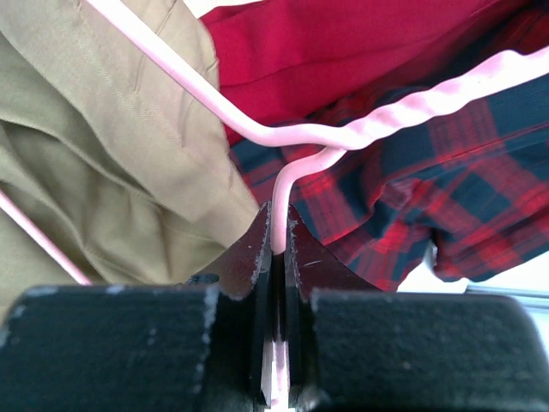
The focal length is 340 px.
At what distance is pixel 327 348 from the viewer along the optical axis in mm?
32

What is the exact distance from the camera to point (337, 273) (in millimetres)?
73

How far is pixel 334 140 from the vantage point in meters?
0.096

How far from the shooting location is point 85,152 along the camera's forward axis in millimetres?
163

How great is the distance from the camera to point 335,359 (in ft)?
0.103

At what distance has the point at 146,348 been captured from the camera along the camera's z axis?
30mm

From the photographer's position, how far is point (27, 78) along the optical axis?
151mm

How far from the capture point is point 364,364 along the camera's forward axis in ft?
0.101
